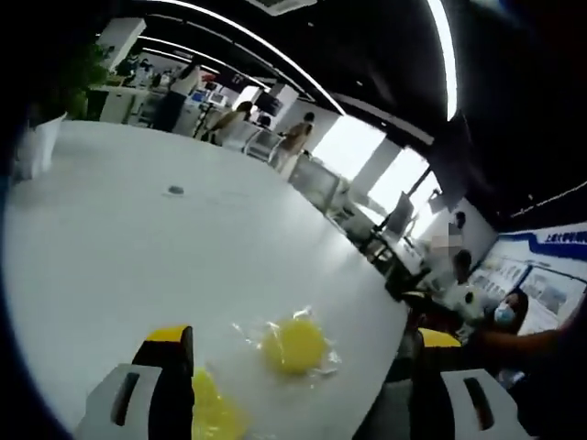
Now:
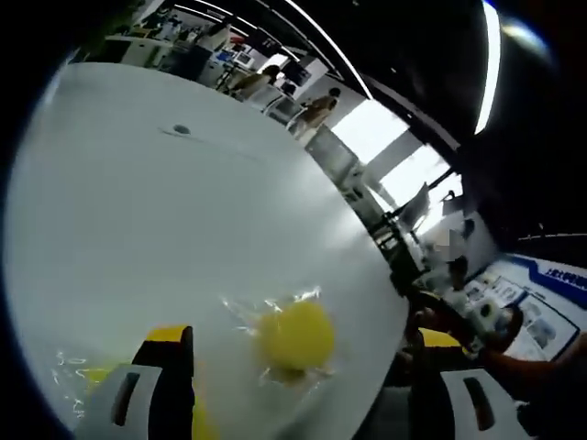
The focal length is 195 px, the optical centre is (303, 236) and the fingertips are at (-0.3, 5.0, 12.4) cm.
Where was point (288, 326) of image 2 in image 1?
[284, 337]
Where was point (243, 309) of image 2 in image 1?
[249, 331]
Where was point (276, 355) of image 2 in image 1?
[277, 360]
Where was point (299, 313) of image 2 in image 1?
[292, 327]
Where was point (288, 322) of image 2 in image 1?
[283, 334]
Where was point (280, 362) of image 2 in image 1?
[281, 368]
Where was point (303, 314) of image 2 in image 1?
[295, 327]
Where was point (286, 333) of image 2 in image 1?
[283, 342]
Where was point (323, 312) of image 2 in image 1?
[312, 324]
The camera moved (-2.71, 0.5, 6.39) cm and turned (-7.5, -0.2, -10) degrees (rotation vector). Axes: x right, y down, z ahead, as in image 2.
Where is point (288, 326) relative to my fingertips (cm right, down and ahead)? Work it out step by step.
Match in image 1: (284, 337)
Lens distortion: too large to triangulate
Depth: about 16.8 cm
Right of the camera: about -1.4 cm
Down from the camera: about 8.5 cm
From the fingertips = (right, down, depth) - fingertips = (-1.4, 8.5, 16.8) - (-0.3, 5.0, 12.4) = (-1.1, 3.5, 4.4) cm
Would closing now pinch that exact spot? no
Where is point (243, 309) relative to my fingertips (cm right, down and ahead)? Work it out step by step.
Match in image 1: (249, 331)
Lens distortion: too large to triangulate
Depth: about 19.0 cm
Right of the camera: about -6.3 cm
Down from the camera: about 7.8 cm
From the fingertips = (right, down, depth) - fingertips = (-6.3, 7.8, 19.0) - (-0.3, 5.0, 12.4) = (-6.0, 2.8, 6.6) cm
Would closing now pinch that exact spot? no
